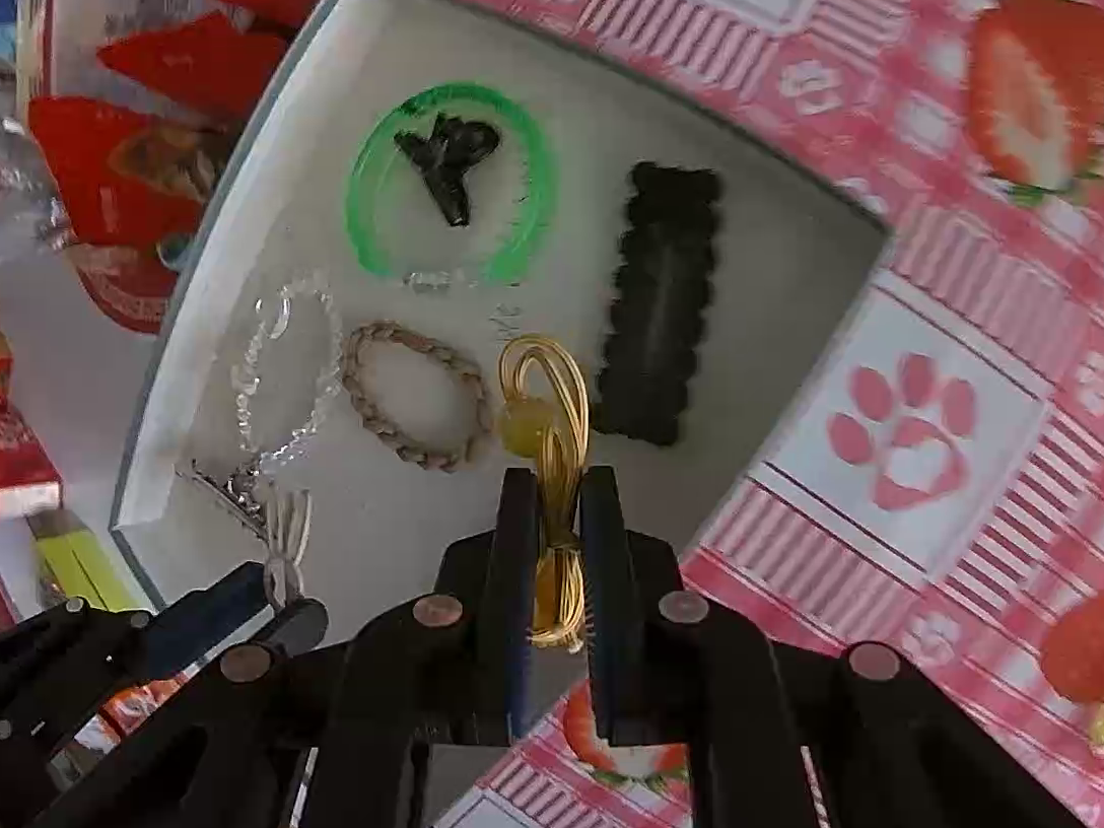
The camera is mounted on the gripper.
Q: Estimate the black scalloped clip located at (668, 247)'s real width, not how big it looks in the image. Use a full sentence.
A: The span of the black scalloped clip located at (668, 247) from edge to edge is 2.7 cm.
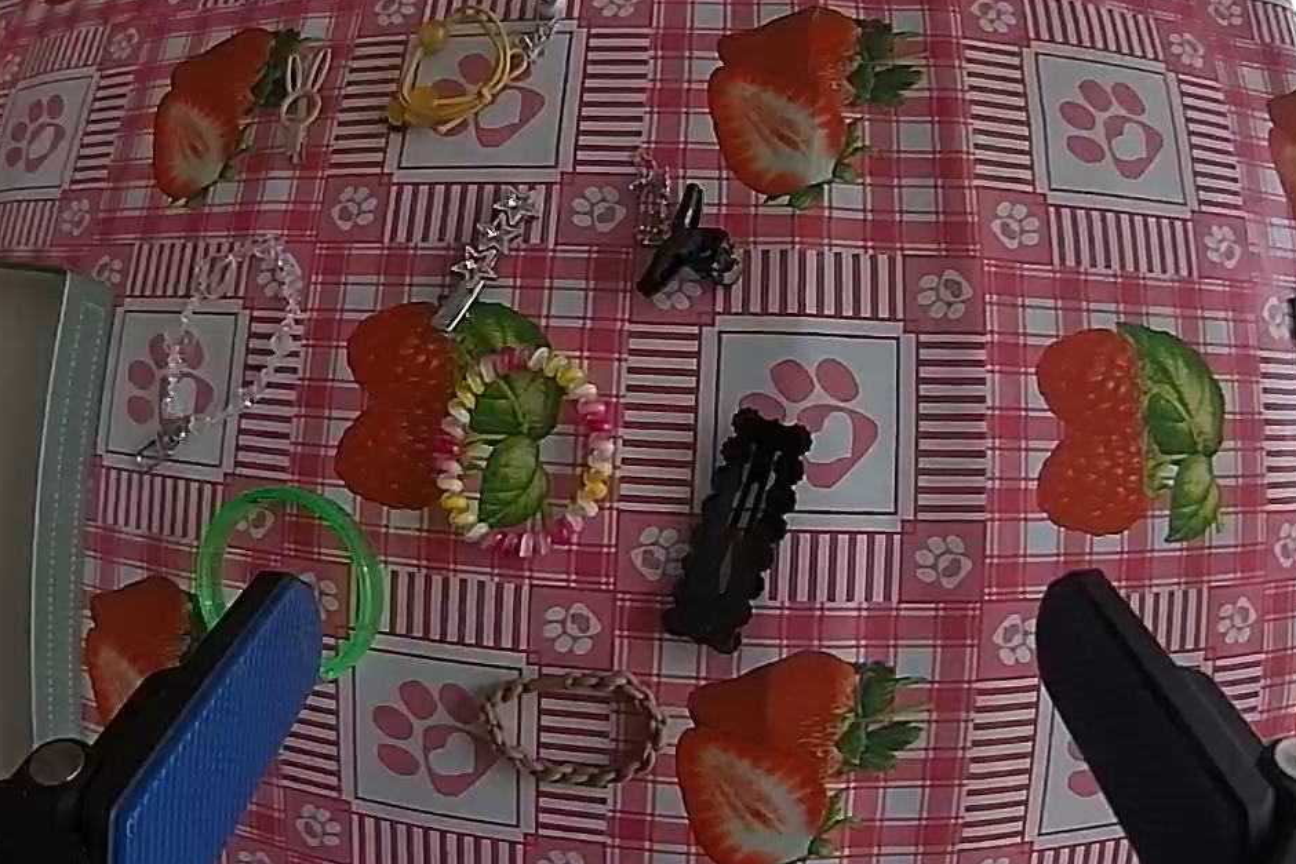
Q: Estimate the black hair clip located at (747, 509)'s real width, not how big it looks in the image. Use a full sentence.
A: The span of the black hair clip located at (747, 509) from edge to edge is 2.8 cm.
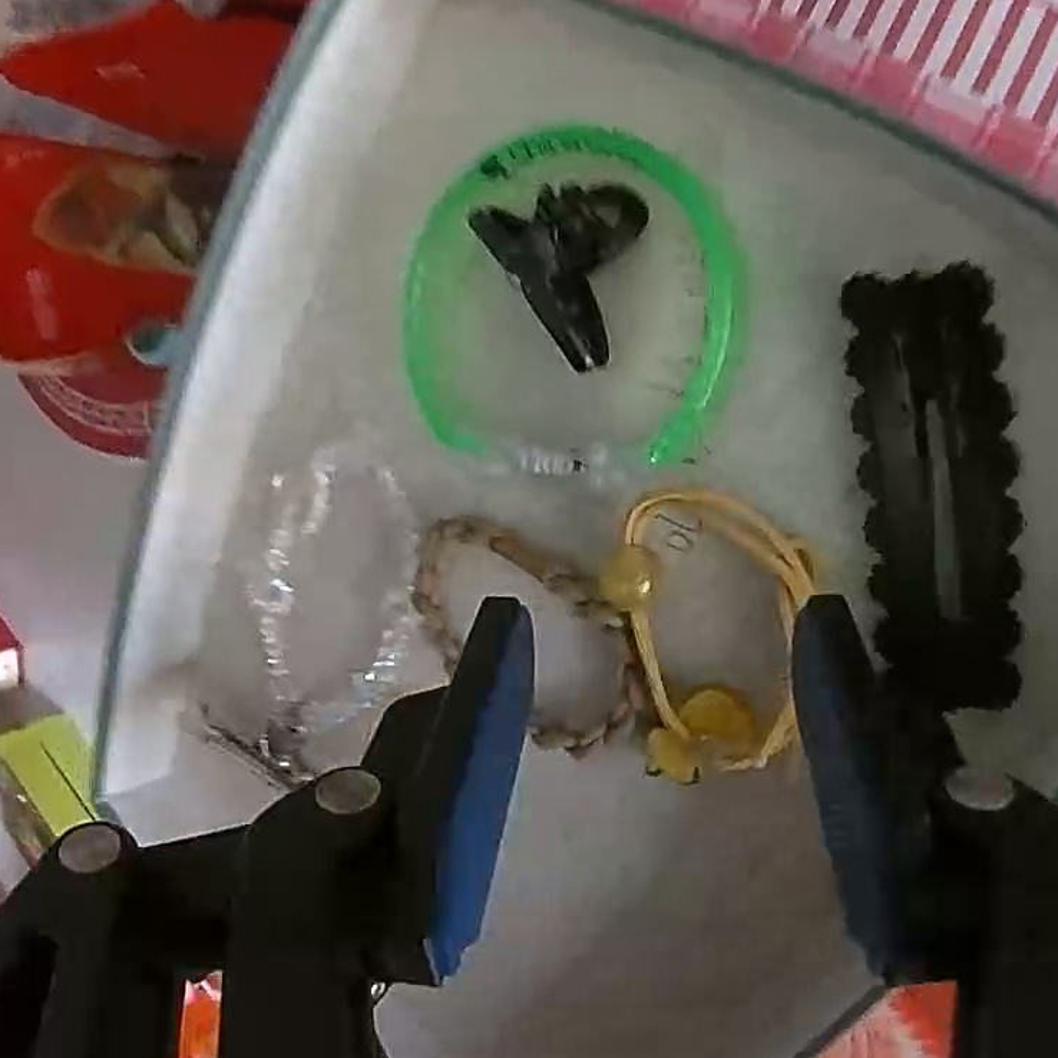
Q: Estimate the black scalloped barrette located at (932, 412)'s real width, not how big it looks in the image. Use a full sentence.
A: The span of the black scalloped barrette located at (932, 412) from edge to edge is 2.6 cm.
